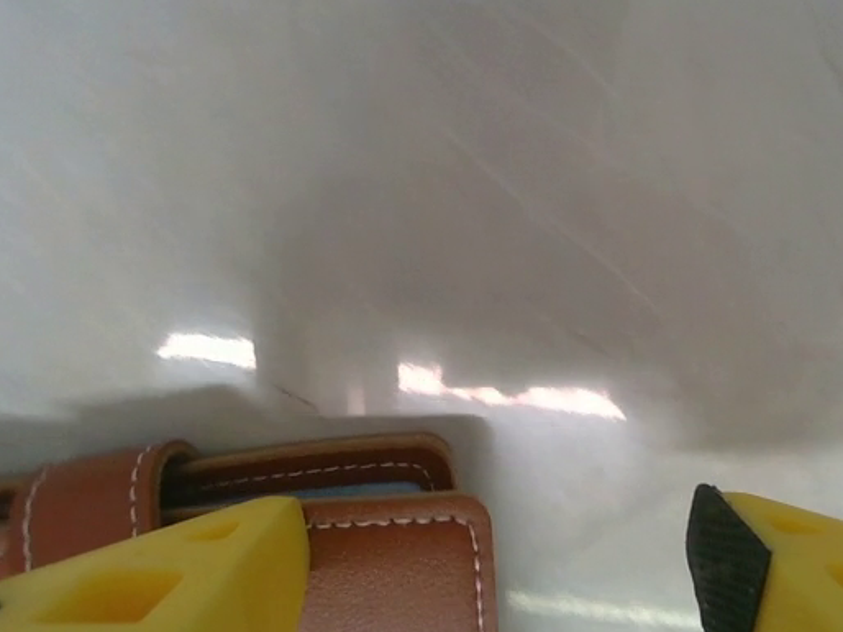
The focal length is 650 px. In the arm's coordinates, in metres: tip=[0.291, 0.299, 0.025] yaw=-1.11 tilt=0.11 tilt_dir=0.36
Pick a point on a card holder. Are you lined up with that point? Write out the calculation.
Card holder: at (392, 586)
Where the gripper would land: (500, 514)
Gap right in the image ≈ -0.017 m
Gap up in the image ≈ -0.010 m
Image right, in the arm's axes = (cos(yaw), sin(yaw)) = (cos(-1.11), sin(-1.11)) = (0.445, -0.896)
Image up, in the arm's axes = (-sin(yaw), cos(yaw)) = (0.896, 0.445)
Move = gap right × image right + gap up × image up = -0.017 × (0.445, -0.896) + (-0.010) × (0.896, 0.445) = (-0.017, 0.011) m
Target = tip + move = (0.291, 0.299) + (-0.017, 0.011) = (0.274, 0.310) m
Length of the move = √((-0.017)² + 0.011²) = 0.02025 m
Lined up (within 0.02 m)? 0.02025 ≥ 0.02, so no
